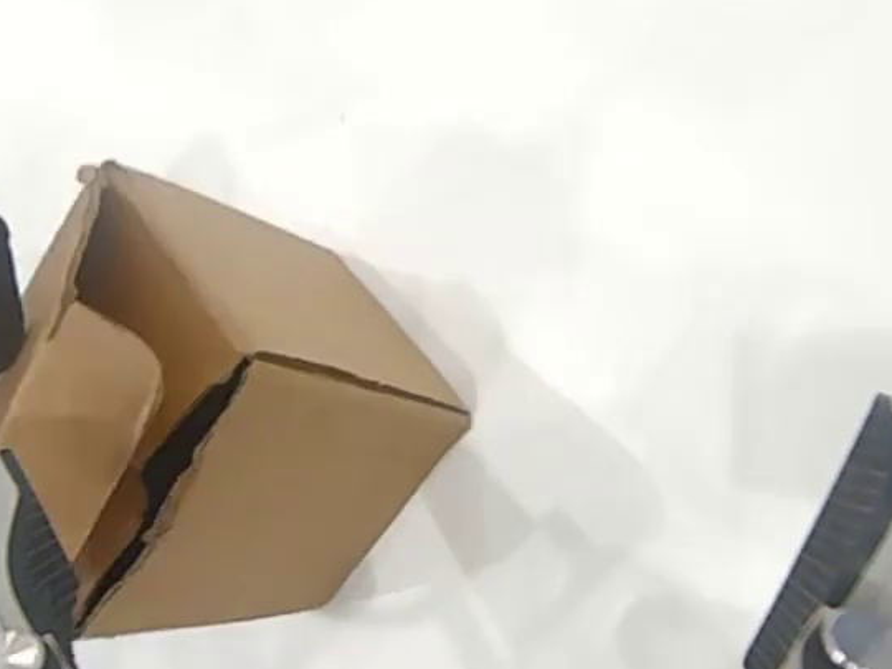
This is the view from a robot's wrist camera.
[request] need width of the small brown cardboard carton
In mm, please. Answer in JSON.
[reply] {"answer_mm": 99}
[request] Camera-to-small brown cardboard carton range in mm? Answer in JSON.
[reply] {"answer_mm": 156}
